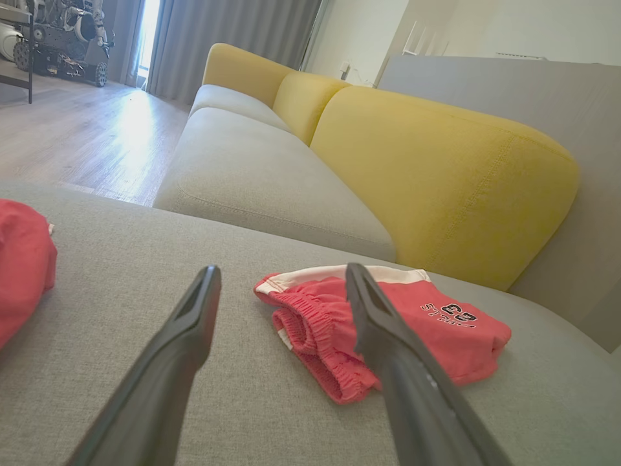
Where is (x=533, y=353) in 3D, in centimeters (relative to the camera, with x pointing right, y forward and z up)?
(30.2, 44.1, -16.3)

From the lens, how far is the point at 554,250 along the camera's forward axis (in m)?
0.821

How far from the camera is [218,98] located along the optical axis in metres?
1.872

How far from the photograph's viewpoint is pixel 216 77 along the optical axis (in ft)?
8.664

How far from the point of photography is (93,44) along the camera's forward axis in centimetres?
255.3

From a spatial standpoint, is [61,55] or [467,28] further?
[61,55]

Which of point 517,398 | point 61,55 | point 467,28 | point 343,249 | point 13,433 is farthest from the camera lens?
point 61,55

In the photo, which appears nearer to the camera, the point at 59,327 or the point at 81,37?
the point at 59,327

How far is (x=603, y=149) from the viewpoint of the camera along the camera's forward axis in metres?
0.781

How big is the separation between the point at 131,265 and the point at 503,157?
0.723m

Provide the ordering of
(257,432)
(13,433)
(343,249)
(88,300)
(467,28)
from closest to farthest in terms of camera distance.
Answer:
(13,433) < (257,432) < (88,300) < (343,249) < (467,28)

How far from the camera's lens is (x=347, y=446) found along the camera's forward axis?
217 mm

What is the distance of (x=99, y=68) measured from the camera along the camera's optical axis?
2.612m

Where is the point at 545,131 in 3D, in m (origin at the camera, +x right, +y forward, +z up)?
(0.648, 0.925, 0.281)

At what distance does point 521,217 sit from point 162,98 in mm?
3383

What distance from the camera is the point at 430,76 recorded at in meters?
1.460

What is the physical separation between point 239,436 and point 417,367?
0.577 ft

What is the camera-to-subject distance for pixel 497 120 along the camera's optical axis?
774 millimetres

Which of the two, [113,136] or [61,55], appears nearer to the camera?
[113,136]

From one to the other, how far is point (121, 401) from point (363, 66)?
90.67 inches

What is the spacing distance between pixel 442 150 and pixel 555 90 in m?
0.426

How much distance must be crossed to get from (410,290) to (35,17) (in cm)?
361.5

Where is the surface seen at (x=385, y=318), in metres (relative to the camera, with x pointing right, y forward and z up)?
(0.019, 0.080, -0.021)
